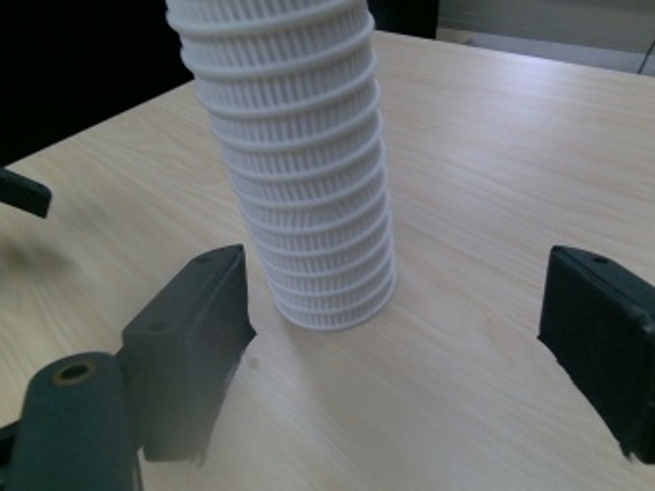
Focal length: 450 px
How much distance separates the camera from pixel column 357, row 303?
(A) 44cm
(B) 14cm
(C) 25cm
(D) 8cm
(C) 25cm
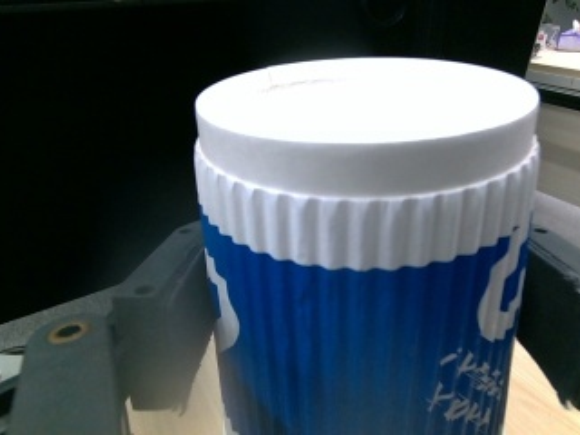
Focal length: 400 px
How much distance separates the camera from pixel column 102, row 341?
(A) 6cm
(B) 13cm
(A) 6cm
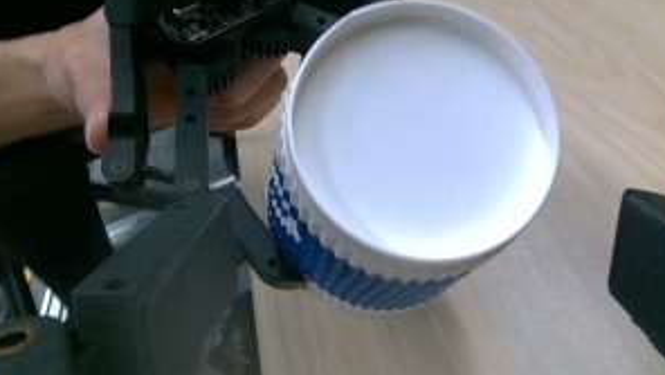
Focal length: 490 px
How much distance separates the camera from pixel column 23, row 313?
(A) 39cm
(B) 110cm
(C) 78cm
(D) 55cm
(B) 110cm
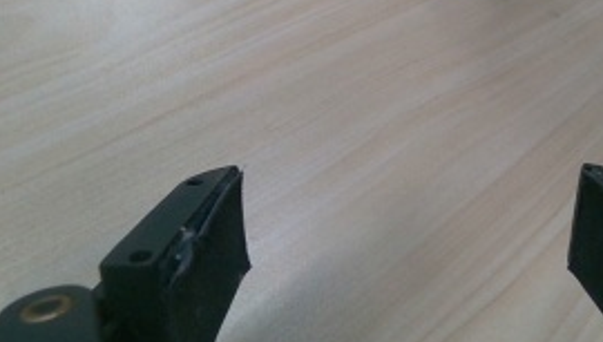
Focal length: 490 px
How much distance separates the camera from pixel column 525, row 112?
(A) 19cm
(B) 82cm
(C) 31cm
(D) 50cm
(A) 19cm
